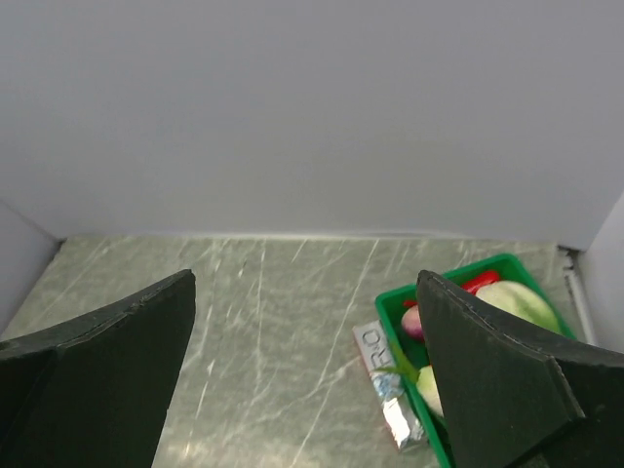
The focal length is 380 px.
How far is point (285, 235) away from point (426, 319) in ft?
2.295

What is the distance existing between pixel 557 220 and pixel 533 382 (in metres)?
0.689

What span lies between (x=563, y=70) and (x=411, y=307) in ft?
1.276

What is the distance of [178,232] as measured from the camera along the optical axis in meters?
0.886

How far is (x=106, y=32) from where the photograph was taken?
514 millimetres

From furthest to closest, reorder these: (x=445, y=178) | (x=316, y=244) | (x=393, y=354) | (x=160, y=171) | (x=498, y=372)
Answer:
(x=316, y=244) > (x=160, y=171) > (x=445, y=178) > (x=393, y=354) > (x=498, y=372)

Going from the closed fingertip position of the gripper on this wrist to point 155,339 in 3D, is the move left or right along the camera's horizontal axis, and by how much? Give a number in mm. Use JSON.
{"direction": "left", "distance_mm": 43}

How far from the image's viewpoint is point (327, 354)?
64.9cm

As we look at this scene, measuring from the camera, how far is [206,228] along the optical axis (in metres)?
0.860

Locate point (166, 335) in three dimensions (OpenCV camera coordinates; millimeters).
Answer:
(-48, 33, 120)

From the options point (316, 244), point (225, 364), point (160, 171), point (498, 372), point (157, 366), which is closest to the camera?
point (498, 372)

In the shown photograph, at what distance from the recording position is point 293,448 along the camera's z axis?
570 mm

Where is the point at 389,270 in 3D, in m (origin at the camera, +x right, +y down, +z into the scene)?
(0.133, 0.073, 0.727)

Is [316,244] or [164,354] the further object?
[316,244]

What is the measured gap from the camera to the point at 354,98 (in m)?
0.533

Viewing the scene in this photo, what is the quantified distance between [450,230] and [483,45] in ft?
1.185

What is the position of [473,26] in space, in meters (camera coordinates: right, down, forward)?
(0.174, -0.232, 0.429)

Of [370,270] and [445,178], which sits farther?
[370,270]

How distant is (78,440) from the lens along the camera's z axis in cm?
7.8

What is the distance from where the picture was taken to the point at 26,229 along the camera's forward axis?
2.970ft

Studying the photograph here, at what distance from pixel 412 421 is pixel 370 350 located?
0.386 feet

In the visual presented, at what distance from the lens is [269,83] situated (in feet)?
1.759

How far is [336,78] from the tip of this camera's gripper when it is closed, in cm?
42.8

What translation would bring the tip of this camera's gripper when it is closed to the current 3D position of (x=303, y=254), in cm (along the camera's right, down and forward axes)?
(-2.7, 2.9, 63.9)

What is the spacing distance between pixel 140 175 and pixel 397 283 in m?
0.535

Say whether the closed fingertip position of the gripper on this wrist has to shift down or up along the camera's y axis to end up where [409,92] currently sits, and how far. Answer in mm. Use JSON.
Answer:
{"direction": "up", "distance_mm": 205}

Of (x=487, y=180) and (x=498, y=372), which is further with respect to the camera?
(x=487, y=180)
